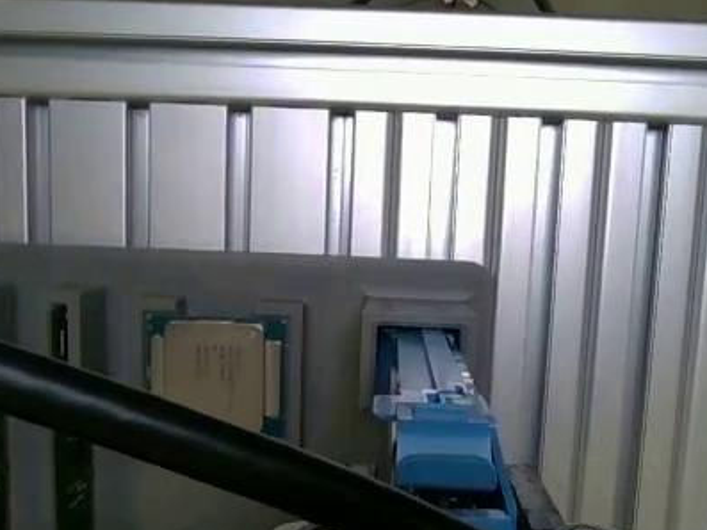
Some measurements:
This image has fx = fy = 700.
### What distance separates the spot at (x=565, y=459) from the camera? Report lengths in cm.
27.2 cm

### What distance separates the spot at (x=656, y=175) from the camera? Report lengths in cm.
26.6 cm

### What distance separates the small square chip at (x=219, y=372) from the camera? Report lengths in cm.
25.6 cm

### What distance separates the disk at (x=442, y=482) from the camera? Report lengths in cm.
11.4 cm

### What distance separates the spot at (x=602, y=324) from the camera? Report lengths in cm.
26.8 cm

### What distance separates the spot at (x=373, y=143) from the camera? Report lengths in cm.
27.1 cm

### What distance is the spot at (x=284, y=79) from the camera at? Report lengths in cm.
27.1 cm

